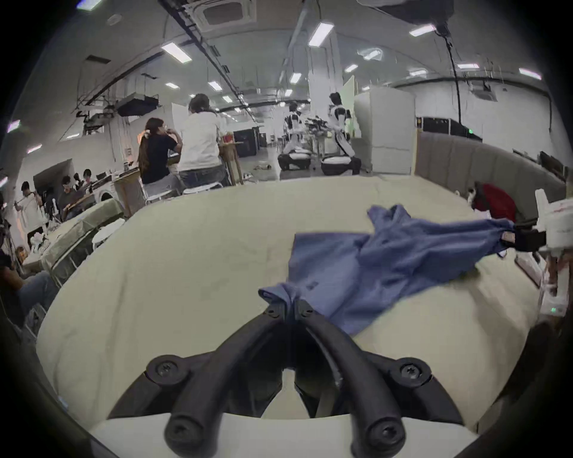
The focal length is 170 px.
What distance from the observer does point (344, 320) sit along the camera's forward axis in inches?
8.36

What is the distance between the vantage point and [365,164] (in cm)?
304.1

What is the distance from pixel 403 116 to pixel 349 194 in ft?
10.077

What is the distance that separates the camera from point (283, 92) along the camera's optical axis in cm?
570.6

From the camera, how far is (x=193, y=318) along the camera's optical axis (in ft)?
0.774

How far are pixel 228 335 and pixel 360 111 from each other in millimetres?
3919

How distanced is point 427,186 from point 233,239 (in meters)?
1.063

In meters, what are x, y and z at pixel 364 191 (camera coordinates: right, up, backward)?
(0.354, 0.171, -0.710)

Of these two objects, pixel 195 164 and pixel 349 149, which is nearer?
pixel 195 164

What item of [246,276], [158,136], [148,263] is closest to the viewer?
[246,276]

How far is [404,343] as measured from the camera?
0.167m

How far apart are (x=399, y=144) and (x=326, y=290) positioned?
3.469 m

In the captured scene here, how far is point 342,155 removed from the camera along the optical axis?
2.794 m

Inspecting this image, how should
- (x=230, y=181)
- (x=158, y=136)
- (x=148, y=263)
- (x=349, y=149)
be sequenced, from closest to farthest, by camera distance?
1. (x=148, y=263)
2. (x=158, y=136)
3. (x=230, y=181)
4. (x=349, y=149)

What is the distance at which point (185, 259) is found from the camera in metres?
0.379

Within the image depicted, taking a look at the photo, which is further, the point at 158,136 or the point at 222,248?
the point at 158,136

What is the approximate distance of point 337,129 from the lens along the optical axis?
7.787ft

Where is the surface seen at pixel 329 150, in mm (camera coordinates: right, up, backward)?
(981, 1849, -3627)

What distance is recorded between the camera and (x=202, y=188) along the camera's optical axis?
116.5 cm

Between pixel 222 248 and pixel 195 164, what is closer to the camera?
pixel 222 248

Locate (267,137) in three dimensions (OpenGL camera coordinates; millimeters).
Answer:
(-821, 3894, -6454)

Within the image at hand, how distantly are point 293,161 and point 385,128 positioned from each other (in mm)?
1970

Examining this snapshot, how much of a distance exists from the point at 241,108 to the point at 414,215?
311.76 inches
